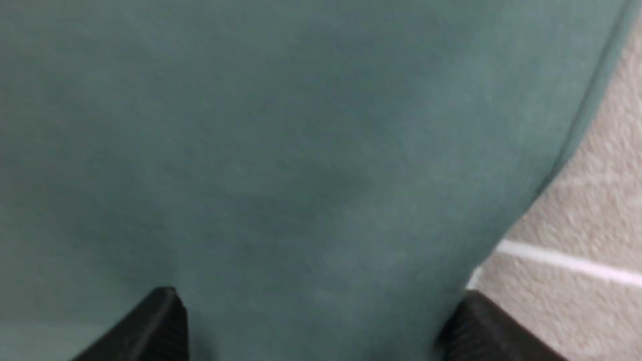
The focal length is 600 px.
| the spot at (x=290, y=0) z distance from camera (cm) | 10.0 |
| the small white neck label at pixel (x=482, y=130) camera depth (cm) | No small white neck label in view. |
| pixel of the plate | Plate not found. |
